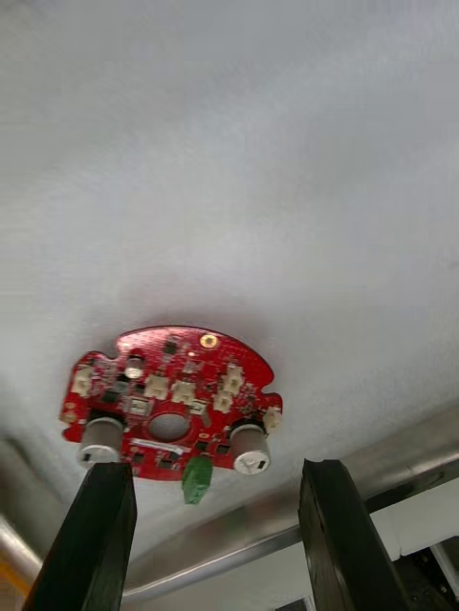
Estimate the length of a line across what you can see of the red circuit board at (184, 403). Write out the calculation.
Real size ≈ 9.3 cm
Opposite edges: (63, 403), (281, 403)
Size in the image = 281 − 63 = 218 px
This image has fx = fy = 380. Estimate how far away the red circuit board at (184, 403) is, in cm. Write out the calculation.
Depth = focal length × real size / size in the image = 380 × 9.3 / 218 = 16.2 cm
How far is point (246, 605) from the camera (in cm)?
23.9
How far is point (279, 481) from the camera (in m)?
0.195
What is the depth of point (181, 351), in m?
0.149
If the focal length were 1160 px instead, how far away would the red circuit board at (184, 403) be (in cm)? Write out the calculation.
Depth = focal length × real size / size in the image = 1160 × 9.3 / 218 = 49.5 cm
